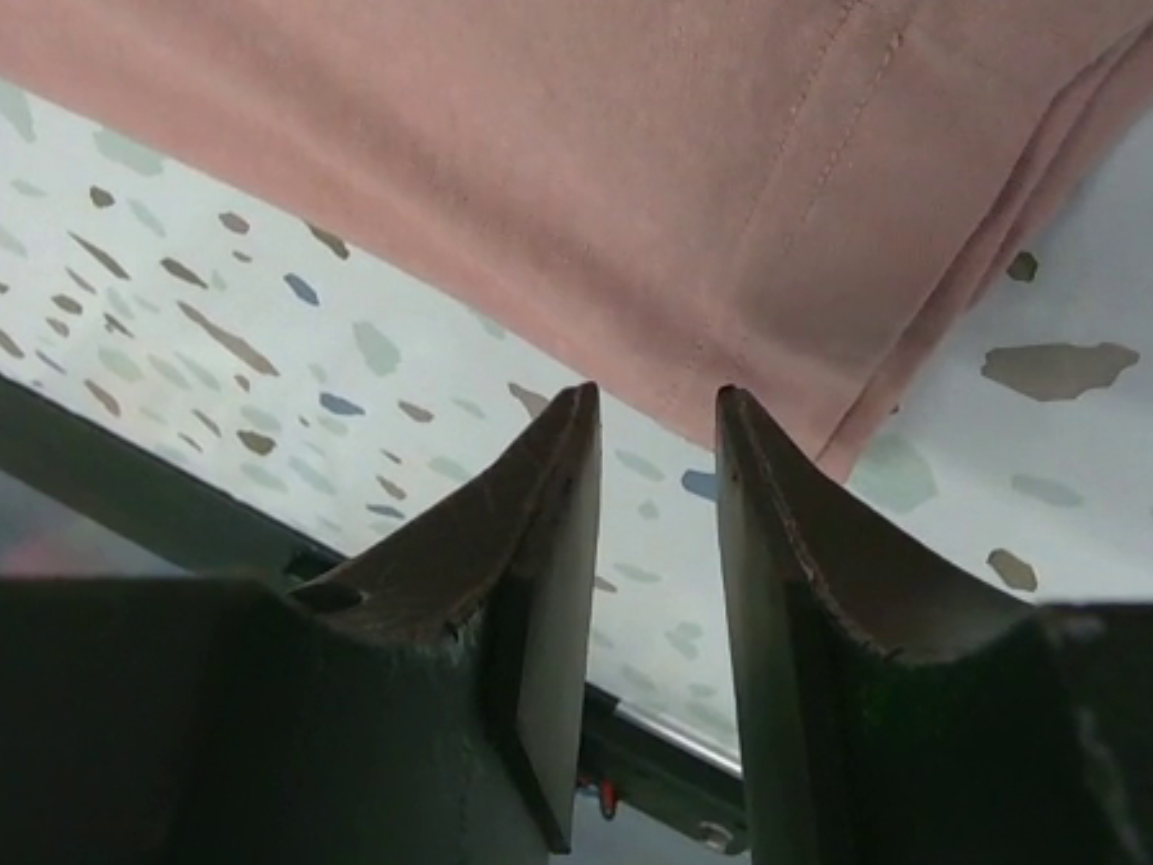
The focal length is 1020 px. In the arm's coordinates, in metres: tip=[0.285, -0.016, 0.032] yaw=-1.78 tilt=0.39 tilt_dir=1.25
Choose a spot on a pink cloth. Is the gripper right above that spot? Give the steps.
Pink cloth: at (680, 1)
Where the gripper would land: (713, 294)
Gap right in the image: about -0.006 m
Gap up in the image: about 0.054 m
Image right, in the arm's axes = (cos(yaw), sin(yaw)) = (cos(-1.78), sin(-1.78)) = (-0.208, -0.978)
Image up, in the arm's axes = (-sin(yaw), cos(yaw)) = (0.978, -0.208)
Move = gap right * image right + gap up * image up = -0.006 * (-0.208, -0.978) + 0.054 * (0.978, -0.208) = (0.054, -0.005) m
Target = tip + move = (0.285, -0.016) + (0.054, -0.005) = (0.339, -0.021) m
Distance to move = sqrt(0.054^2 + (-0.005)^2) = 0.054 m
Lined up (within 0.02 m)? 0.054 >= 0.02, so no
